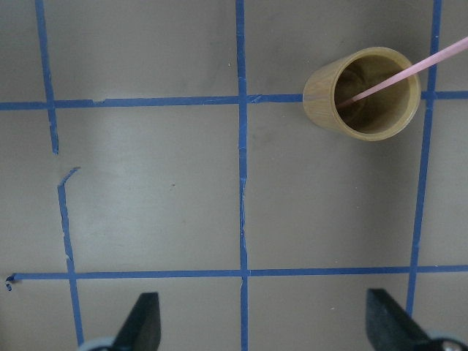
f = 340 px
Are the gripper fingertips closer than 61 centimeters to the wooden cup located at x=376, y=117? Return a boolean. True
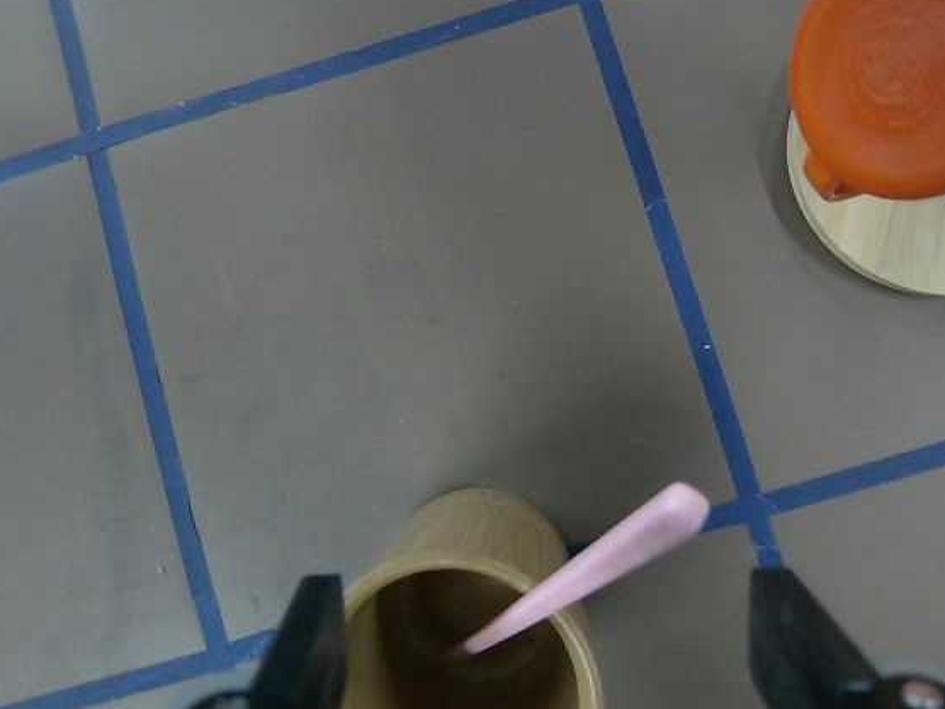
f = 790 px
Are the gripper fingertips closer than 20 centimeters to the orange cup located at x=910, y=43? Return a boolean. True
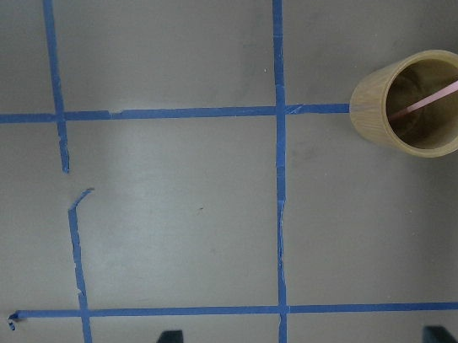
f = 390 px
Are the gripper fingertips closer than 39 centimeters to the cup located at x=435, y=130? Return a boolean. True
